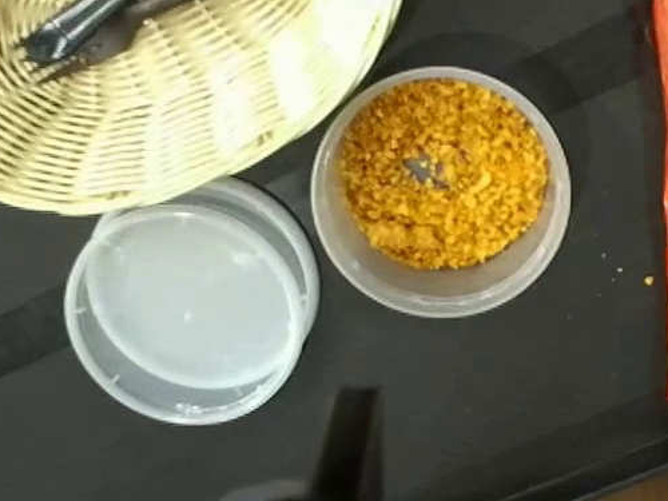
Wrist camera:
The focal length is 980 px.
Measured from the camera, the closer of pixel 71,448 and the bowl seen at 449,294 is the bowl seen at 449,294.
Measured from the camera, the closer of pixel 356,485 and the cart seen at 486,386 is pixel 356,485.
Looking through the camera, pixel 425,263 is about 0.491 m away.
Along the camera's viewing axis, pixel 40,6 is 0.476 m out.
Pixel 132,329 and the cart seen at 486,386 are 0.188 m apart.
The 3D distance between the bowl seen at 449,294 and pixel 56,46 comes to 0.211 m.
